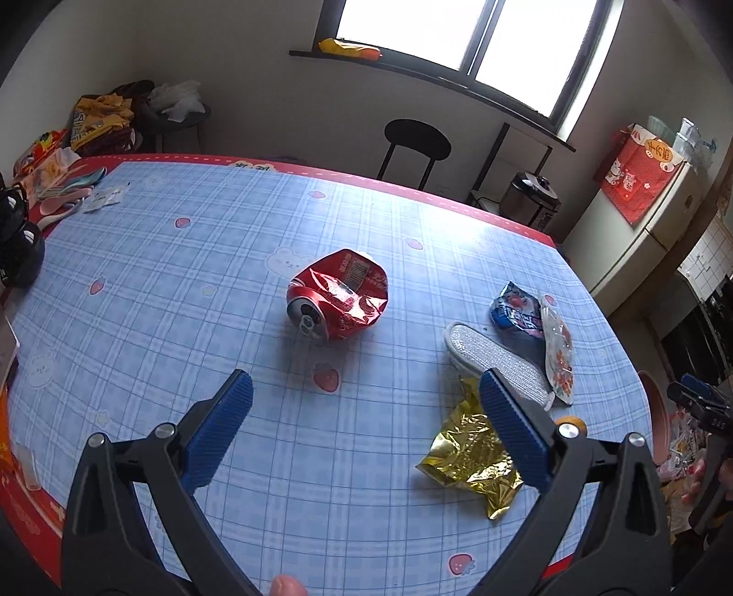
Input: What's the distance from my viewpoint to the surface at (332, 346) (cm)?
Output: ~28.3 centimetres
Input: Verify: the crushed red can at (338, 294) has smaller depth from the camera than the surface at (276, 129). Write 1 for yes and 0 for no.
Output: 1
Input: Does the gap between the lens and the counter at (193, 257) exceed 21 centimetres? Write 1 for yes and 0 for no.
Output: 1
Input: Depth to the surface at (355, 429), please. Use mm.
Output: ~234 millimetres
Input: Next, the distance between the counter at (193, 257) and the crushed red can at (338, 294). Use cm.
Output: ~20.2 centimetres
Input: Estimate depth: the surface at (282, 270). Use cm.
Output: ~33.1 centimetres
